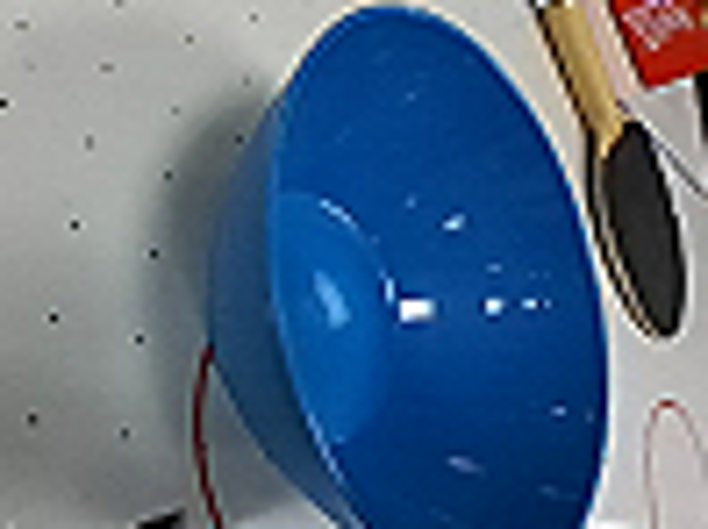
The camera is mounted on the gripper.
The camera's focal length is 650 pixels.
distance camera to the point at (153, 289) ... 178 mm
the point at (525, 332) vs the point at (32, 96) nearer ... the point at (32, 96)
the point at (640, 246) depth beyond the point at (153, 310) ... 286 mm
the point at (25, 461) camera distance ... 143 mm
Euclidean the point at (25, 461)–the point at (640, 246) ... 420 mm
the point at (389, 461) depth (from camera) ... 218 mm
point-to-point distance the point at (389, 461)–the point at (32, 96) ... 155 mm
